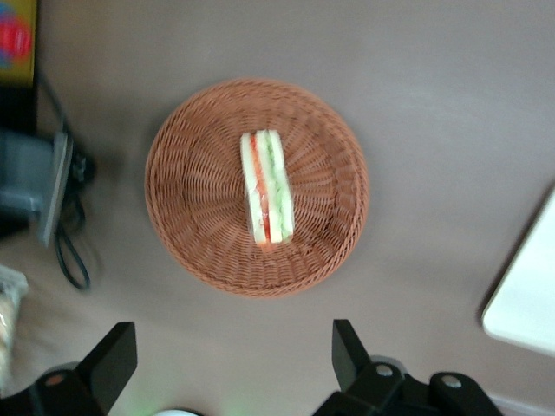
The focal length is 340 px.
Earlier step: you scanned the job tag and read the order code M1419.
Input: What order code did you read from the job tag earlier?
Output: Order code M1419
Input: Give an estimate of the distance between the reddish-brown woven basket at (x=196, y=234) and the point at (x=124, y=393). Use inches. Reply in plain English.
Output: Roughly 14.9 inches in a straight line.
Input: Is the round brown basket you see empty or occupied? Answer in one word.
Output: Occupied
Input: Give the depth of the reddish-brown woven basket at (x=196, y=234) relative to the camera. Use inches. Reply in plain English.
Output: The depth is 19.6 inches.
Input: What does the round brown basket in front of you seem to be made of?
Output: It seems to be made of woven wicker.
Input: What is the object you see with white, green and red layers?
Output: A sandwich
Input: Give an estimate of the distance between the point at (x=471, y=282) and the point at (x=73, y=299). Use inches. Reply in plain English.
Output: Approximately 25.7 inches.
